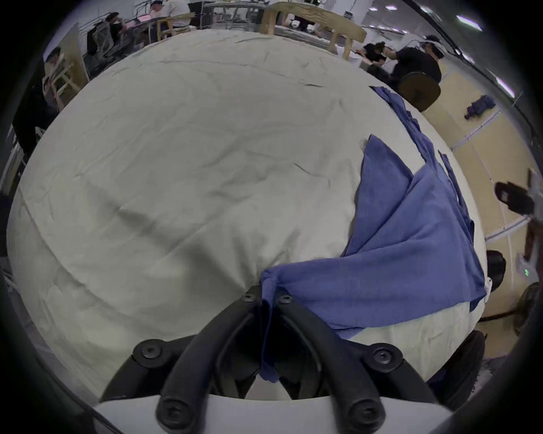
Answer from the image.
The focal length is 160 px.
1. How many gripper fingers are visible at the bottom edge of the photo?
Two gripper fingers are visible.
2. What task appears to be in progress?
A gripper appears to be manipulating a piece of blue cloth on a table, possibly to spread or fold it.
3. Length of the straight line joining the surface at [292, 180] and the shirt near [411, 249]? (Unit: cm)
Roughly 12.4 cm
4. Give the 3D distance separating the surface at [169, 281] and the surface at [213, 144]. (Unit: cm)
Roughly 9.9 cm
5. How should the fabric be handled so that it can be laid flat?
It should be grasped lightly by an edge or corner and drawn out slowly so that the folds open without bunching.
